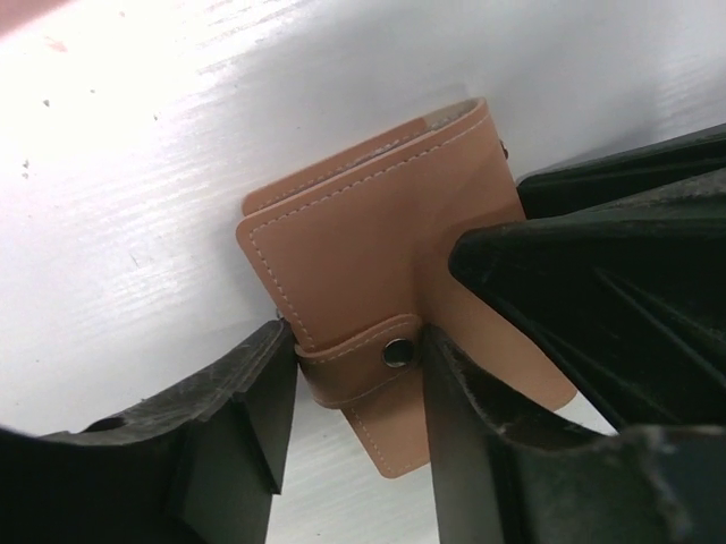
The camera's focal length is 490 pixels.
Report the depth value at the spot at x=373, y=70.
It's roughly 13.5 centimetres from the lens.
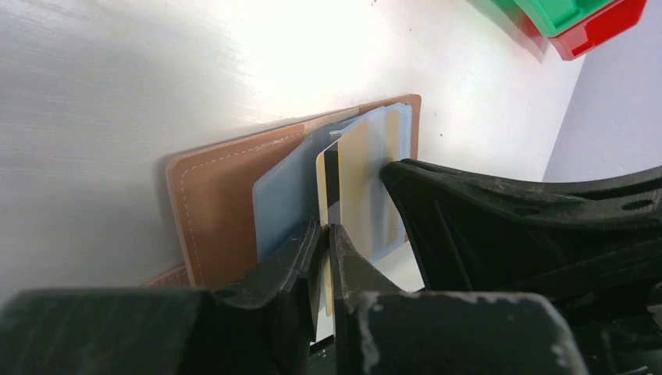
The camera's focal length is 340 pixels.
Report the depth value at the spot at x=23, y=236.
It's roughly 8.7 centimetres from the lens.
